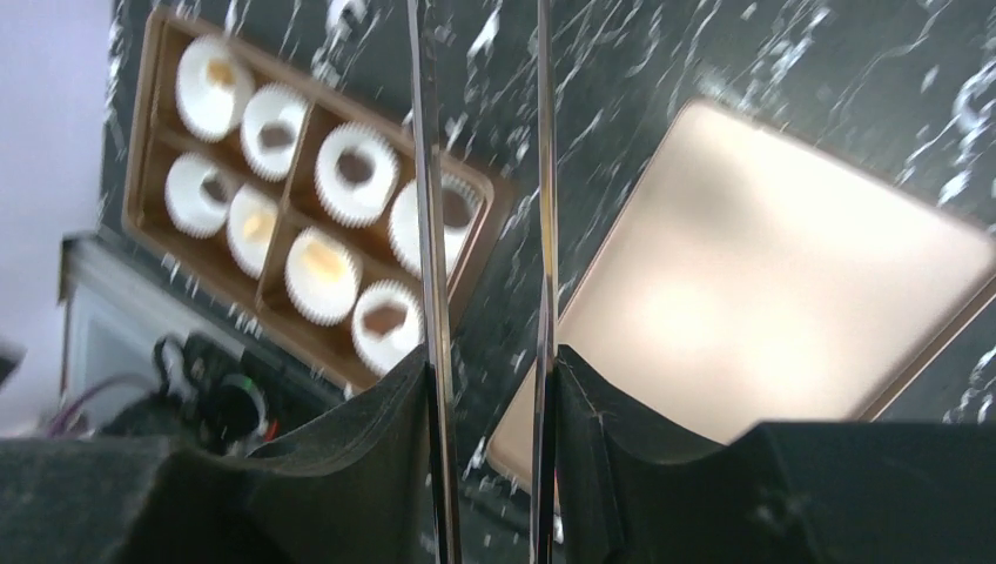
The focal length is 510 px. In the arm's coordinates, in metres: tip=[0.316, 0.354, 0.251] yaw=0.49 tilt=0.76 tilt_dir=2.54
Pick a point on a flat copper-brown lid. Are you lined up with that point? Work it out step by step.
Flat copper-brown lid: at (752, 294)
Going straight down, the gripper lands at: (624, 249)
Error right in the image ≈ 0.085 m
Error up in the image ≈ -0.026 m
Image right, in the arm's axes = (cos(yaw), sin(yaw)) = (cos(0.49), sin(0.49)) = (0.882, 0.471)
Image up, in the arm's axes = (-sin(yaw), cos(yaw)) = (-0.471, 0.882)
Move = error right * image right + error up * image up = 0.085 * (0.882, 0.471) + (-0.026) * (-0.471, 0.882) = (0.087, 0.017) m
Target = tip + move = (0.316, 0.354) + (0.087, 0.017) = (0.403, 0.371) m
Distance to move = sqrt(0.087^2 + 0.017^2) = 0.089 m
Lined up (within 0.02 m)? 0.089 >= 0.02, so no
